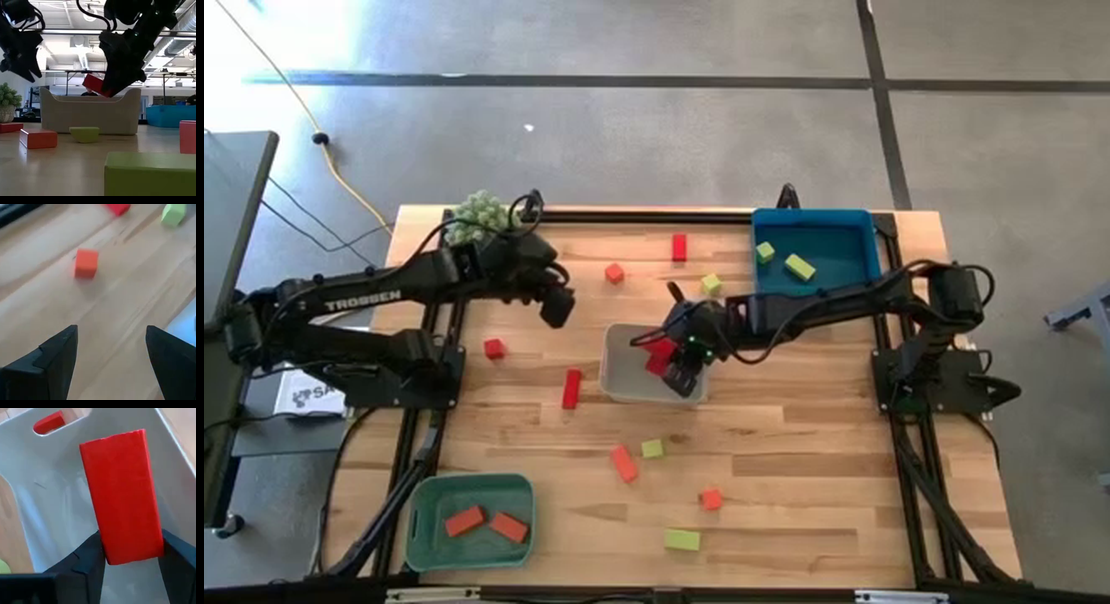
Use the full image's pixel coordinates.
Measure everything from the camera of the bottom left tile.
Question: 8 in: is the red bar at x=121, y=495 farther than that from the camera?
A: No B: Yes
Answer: A

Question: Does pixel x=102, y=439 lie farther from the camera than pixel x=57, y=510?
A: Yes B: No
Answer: B

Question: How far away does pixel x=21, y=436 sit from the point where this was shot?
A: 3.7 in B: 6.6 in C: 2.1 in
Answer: B

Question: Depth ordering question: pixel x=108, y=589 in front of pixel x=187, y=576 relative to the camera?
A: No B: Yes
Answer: A

